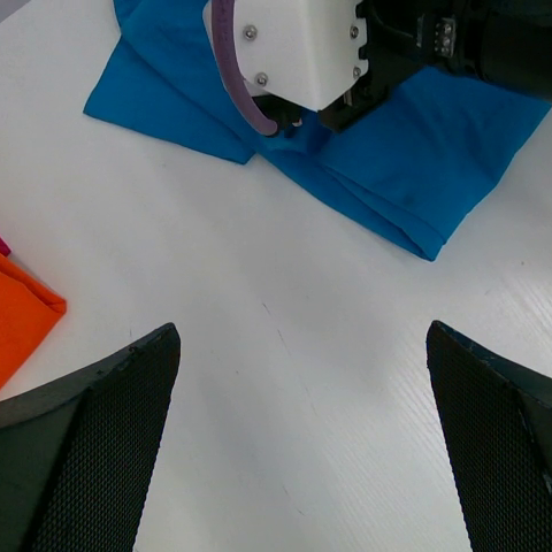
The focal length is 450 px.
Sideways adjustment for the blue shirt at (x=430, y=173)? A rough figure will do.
0.10 metres right

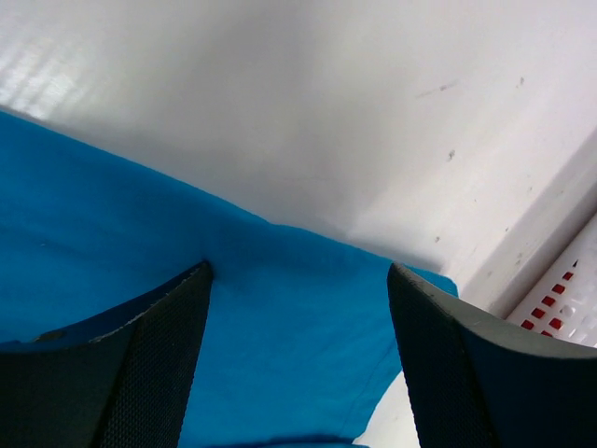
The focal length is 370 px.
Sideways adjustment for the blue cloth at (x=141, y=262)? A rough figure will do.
0.06 metres left

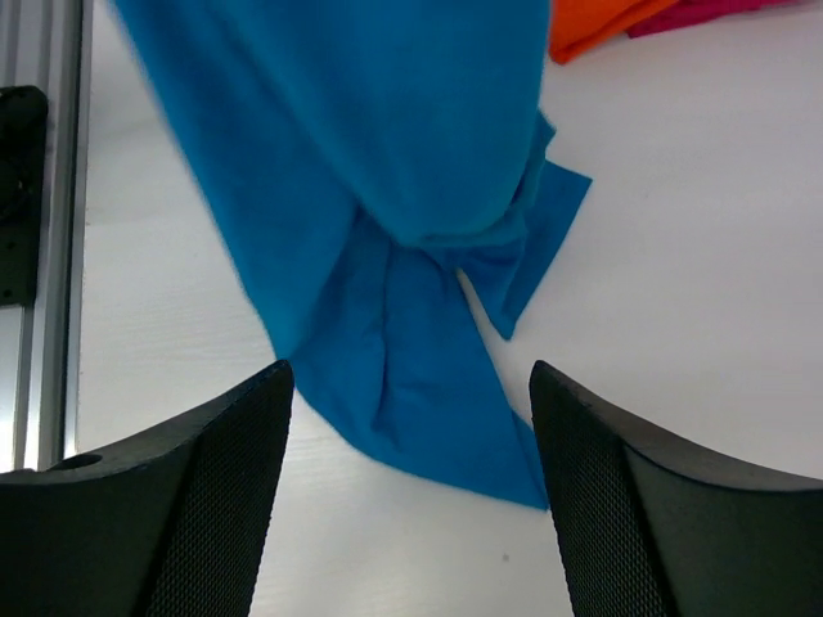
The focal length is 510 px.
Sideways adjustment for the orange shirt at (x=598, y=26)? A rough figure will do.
0.16 metres right

